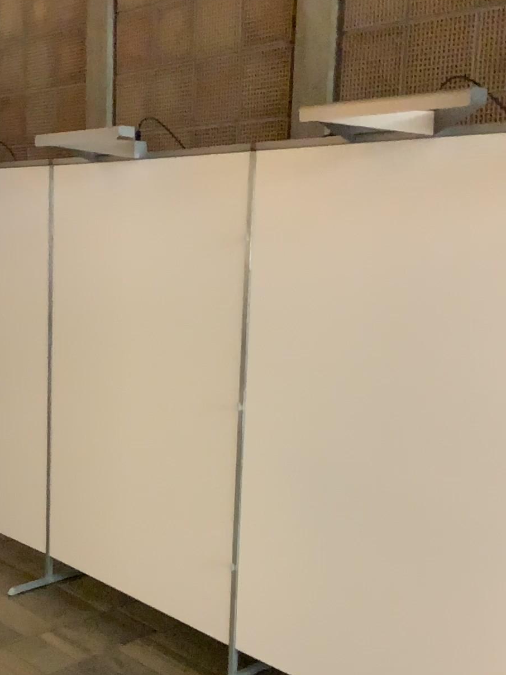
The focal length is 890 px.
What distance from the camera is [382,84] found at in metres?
3.01

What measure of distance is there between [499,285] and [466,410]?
1.20ft

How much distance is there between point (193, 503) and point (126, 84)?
6.05 feet

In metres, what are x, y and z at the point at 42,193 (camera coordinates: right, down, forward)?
(-0.95, -0.65, 3.97)

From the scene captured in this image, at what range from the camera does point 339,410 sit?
2867 mm

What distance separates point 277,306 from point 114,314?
0.89 meters

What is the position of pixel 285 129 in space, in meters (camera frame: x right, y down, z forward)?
(0.12, -0.75, 3.26)

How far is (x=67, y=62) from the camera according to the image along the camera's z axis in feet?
13.7

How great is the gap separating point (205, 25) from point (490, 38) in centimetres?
125

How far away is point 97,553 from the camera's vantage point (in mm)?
3812

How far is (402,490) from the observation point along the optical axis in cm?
272

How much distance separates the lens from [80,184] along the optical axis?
3777 millimetres

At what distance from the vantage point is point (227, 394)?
3.19 metres

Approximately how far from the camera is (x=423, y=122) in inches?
95.6

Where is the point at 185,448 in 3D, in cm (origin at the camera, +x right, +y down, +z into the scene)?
(-26, 43, 337)

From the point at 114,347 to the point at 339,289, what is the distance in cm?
117

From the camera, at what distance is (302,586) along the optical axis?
3007 mm

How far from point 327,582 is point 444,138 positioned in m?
1.45
